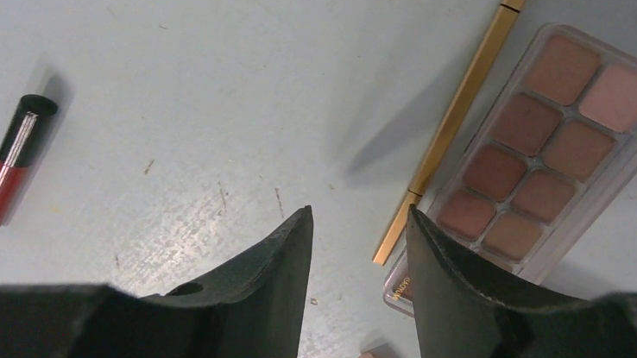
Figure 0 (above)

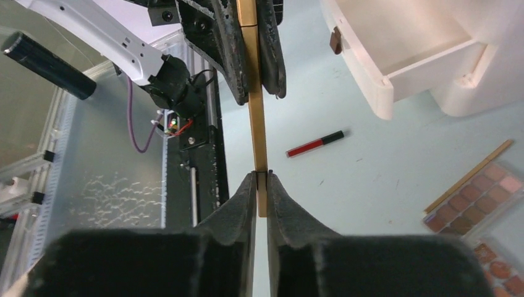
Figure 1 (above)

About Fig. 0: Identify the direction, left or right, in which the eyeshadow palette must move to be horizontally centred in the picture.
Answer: Left.
